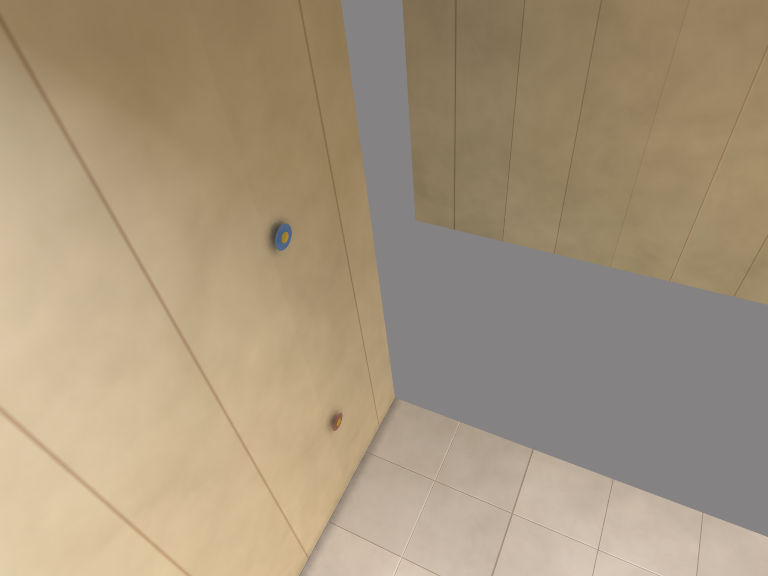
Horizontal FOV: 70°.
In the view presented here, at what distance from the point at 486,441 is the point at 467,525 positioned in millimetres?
341

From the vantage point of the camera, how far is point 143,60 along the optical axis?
0.784 meters

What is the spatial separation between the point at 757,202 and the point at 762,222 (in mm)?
104

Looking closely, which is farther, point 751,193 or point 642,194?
point 642,194

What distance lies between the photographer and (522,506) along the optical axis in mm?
1979

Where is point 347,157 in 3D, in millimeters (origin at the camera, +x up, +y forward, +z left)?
(337, 1402, 94)

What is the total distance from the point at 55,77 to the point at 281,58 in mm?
474

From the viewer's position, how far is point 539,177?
2.584m

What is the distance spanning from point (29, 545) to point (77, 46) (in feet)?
2.395

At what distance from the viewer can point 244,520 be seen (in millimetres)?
1423

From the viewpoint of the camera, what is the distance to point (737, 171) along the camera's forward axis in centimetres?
216.1

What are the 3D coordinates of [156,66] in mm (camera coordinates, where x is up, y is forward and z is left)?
(329, 806, 338)

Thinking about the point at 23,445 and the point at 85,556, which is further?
the point at 85,556

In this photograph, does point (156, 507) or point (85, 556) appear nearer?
point (85, 556)

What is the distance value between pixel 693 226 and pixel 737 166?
332 mm

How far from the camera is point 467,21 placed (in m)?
2.230

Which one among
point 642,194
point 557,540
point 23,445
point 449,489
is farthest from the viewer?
point 642,194

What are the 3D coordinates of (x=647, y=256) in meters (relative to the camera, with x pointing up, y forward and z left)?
(0.152, 2.618, -1.270)

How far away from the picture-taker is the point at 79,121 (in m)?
0.721

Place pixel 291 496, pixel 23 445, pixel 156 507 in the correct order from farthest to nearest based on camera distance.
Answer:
pixel 291 496
pixel 156 507
pixel 23 445

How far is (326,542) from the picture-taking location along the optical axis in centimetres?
195.3

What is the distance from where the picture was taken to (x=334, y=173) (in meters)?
1.364

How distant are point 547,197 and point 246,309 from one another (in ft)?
6.201
